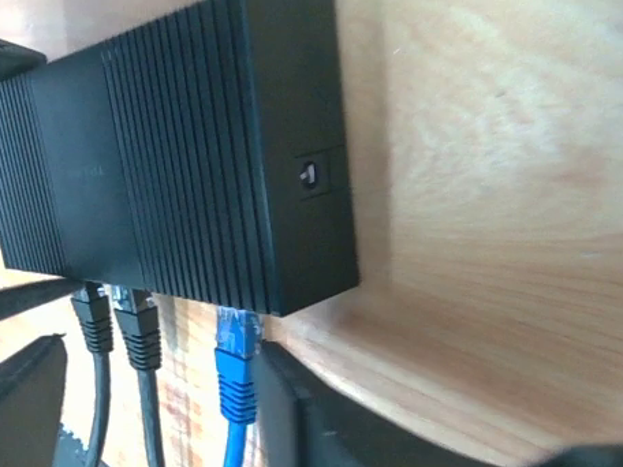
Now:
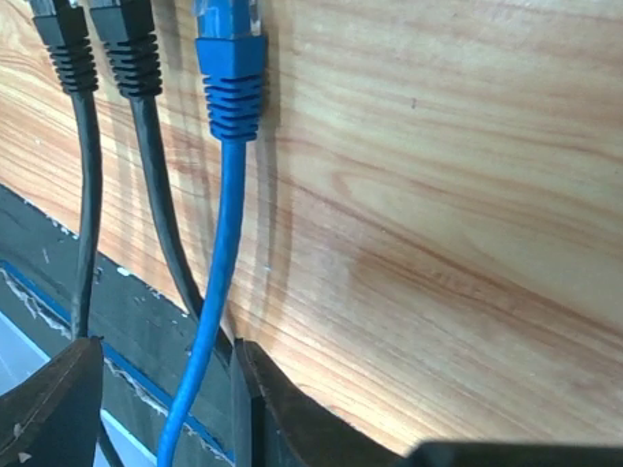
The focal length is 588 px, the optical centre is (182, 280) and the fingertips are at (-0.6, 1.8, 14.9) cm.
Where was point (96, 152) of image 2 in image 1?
[106, 394]
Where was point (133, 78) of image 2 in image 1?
[141, 359]
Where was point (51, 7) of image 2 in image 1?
[86, 297]
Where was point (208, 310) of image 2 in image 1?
out of view
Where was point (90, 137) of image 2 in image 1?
[103, 383]
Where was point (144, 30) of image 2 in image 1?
[151, 328]
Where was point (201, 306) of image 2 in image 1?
out of view
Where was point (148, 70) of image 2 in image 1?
[152, 353]
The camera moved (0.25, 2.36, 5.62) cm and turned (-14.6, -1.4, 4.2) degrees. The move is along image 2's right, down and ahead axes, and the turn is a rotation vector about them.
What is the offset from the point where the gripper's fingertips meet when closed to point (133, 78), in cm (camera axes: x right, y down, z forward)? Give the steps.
Match in image 1: (141, 359)
Lens distortion: small
Without the rotation = (141, 359) rotated by (14.6, 1.4, -4.2) degrees = (156, 211)
Disparity in y = 211 − 78 = 133 px
Pixels from centre = 211 − 280 = -69 px
Depth = (focal length × move down − pixels from centre × move ahead) / disparity = (588 × 2.36 − (-69) × 5.62) / 133 = (1387.68 − (-387.78)) / 133 = 1775.46 / 133 = 13.3 cm
Right of the camera = (x − centre x) × depth / focal length = (133 − 182) × 13.3 / 588 = -1.1 cm
Down from the camera = (y − centre y) × depth / focal length = (78 − 280) × 13.3 / 588 = -4.6 cm
Offset = (right, down, depth) − fingertips = (-1.1, -4.6, 13.3) − (-0.6, 1.8, 14.9) = (-0.5, -6.4, -1.6) cm
Would closing now pinch that exact spot? no
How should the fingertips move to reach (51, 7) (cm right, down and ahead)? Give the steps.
Match in image 1: (86, 297)
Lens distortion: small
Without the rotation = (86, 297) rotated by (14.6, 1.4, -4.2) degrees = (95, 152)
Disparity in y = 152 − 7 = 145 px
Pixels from centre = 152 − 280 = -128 px
Depth = (focal length × move down − pixels from centre × move ahead) / disparity = (588 × 2.36 − (-128) × 5.62) / 145 = (1387.68 − (-719.36)) / 145 = 2107.04 / 145 = 14.5 cm
Right of the camera = (x − centre x) × depth / focal length = (51 − 182) × 14.5 / 588 = -3.2 cm
Down from the camera = (y − centre y) × depth / focal length = (7 − 280) × 14.5 / 588 = -6.7 cm
Offset = (right, down, depth) − fingertips = (-3.2, -6.7, 14.5) − (-0.6, 1.8, 14.9) = (-2.6, -8.5, -0.4) cm
Would closing now pinch that exact spot? no
